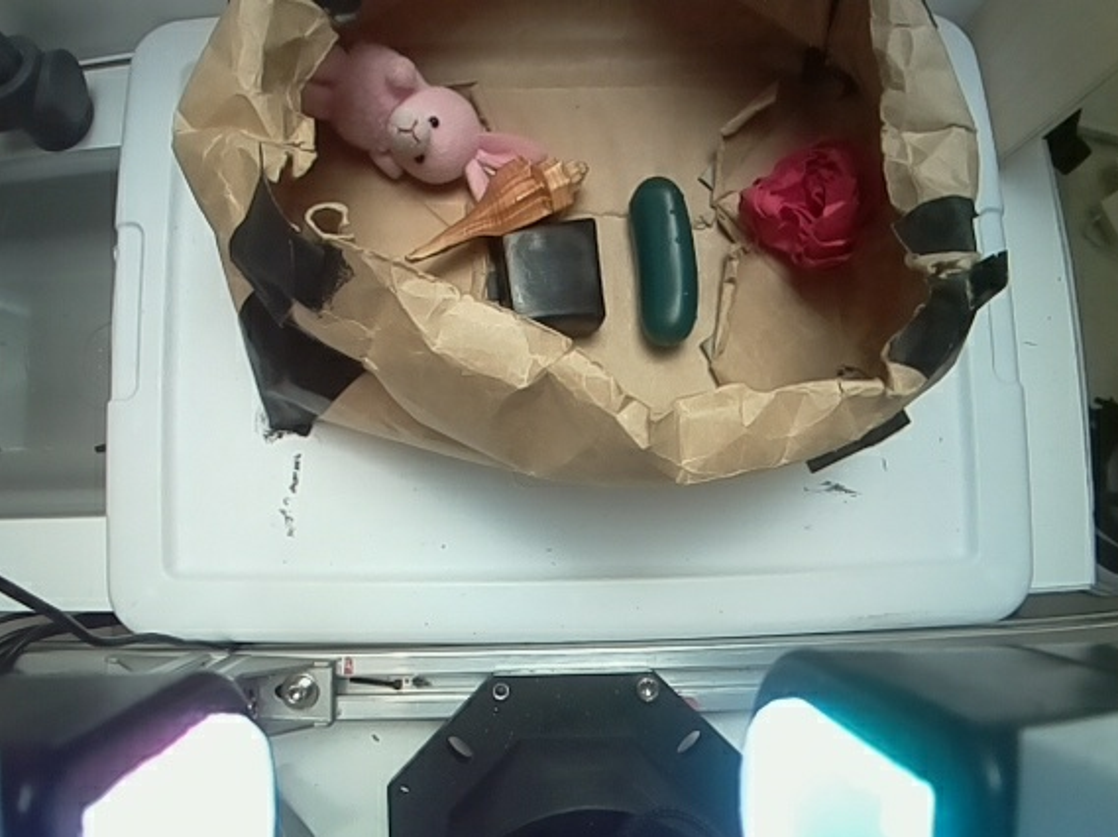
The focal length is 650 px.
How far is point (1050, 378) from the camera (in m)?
0.295
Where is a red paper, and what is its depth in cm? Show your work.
Pixel: (808, 203)
Edges: (739, 205), (861, 205)
Size in pixels = 861 - 739 = 122 px
Actual size ≈ 4.8 cm
Distance from the camera = focal length × actual size / size in pixels = 650 × 4.8 / 122 = 25.6 cm
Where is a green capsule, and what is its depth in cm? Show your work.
Pixel: (667, 262)
Edges: (655, 177), (674, 347)
Size in pixels = √((674 - 655)² + (347 - 177)²) = 171 px
Actual size ≈ 7.6 cm
Distance from the camera = focal length × actual size / size in pixels = 650 × 7.6 / 171 = 28.9 cm
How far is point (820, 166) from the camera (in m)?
0.260
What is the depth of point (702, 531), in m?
0.290
